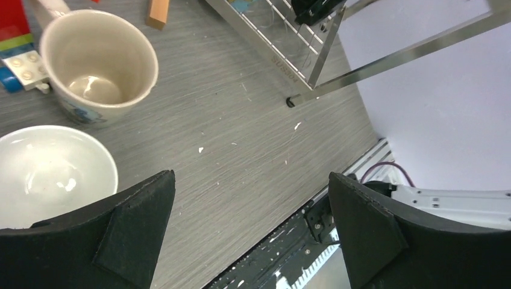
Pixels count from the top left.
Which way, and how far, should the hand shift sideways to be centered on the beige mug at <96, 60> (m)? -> 0.185 m to the left
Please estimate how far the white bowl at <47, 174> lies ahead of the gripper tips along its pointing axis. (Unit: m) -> 0.083 m
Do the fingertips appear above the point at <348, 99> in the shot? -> no
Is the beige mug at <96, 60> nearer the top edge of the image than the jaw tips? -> yes
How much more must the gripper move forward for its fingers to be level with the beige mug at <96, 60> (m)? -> 0.192 m
